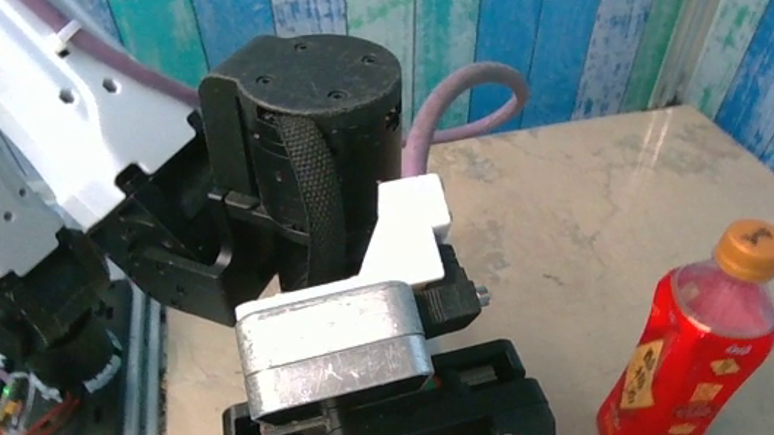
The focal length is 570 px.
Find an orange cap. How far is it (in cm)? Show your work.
Pixel: (751, 250)
Edges: (737, 277), (766, 223)
Span in pixels = √((766 − 737)² + (277 − 223)²) = 61 px
True span ≈ 3.1 cm
Distance from the camera = focal length × true span / span in pixels = 570 × 3.1 / 61 = 29.0 cm
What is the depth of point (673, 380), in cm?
33.9
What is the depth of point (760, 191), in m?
0.661
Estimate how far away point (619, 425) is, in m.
0.404
